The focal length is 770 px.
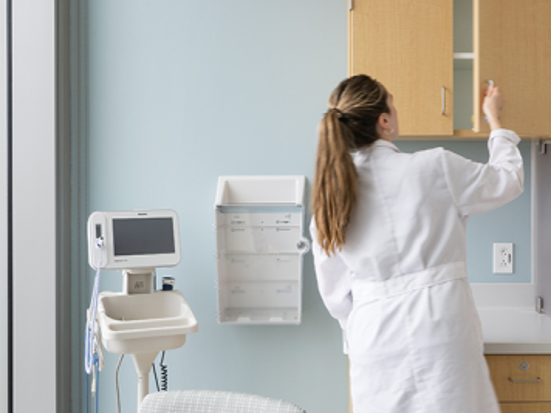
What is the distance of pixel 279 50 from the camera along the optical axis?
3.28 metres

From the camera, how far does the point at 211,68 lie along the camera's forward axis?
129 inches

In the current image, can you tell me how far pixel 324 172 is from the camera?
2.18 metres

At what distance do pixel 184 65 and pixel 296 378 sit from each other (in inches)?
55.2

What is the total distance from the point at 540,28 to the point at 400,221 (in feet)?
3.43

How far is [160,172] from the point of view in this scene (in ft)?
10.8

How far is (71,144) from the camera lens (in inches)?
127

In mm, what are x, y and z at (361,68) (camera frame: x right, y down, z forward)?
(313, -493, 2833)

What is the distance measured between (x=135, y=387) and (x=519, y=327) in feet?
5.24

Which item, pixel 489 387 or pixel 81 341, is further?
pixel 81 341

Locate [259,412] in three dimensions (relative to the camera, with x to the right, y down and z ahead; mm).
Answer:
(-36, 472, 1739)

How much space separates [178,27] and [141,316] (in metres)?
1.22

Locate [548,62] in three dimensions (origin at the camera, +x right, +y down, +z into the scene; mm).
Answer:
(970, -505, 2765)

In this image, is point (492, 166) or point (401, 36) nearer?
point (492, 166)

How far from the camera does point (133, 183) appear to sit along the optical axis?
3.30m

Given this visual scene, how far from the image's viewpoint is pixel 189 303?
3263 mm

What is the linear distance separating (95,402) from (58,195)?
2.96 ft

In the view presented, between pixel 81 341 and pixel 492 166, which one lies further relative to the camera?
pixel 81 341

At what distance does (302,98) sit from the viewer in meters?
3.27

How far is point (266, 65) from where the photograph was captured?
328 cm

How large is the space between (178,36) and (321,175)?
1.38 meters
